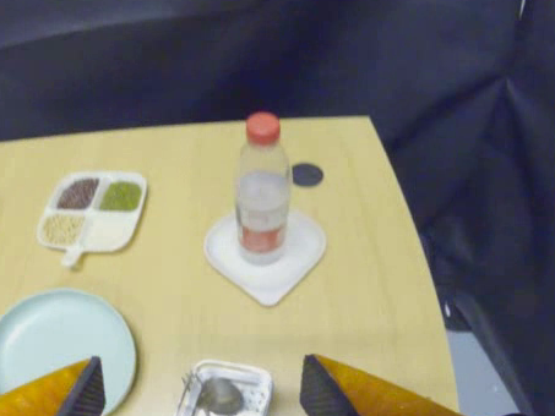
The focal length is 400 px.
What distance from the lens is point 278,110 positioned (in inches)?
32.38

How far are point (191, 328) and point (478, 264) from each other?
858 millimetres

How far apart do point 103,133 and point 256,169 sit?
0.488 m

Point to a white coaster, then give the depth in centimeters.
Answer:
(268, 283), 47.5 centimeters

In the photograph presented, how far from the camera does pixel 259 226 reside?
0.425m

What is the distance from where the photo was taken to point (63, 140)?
0.708m

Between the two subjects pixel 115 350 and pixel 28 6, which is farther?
pixel 28 6

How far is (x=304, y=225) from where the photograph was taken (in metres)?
0.538

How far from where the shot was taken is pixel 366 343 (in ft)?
1.387

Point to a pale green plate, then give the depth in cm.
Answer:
(55, 335), 40.1 cm

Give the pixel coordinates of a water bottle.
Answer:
(262, 195)

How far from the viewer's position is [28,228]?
1.736ft

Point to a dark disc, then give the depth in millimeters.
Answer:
(308, 175), 625 millimeters

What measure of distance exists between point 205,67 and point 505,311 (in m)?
0.991

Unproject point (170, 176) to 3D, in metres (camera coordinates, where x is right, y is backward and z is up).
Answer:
(-0.173, -0.628, 0.059)

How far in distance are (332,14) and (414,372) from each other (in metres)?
0.684

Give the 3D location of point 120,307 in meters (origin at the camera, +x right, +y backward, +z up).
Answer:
(-0.189, -0.446, -0.144)

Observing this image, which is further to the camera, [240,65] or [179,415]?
[240,65]

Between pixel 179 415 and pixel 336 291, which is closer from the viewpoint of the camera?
pixel 179 415

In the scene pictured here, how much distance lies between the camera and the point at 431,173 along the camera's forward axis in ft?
3.204

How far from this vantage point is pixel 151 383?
37.6cm

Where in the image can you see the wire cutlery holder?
(222, 405)
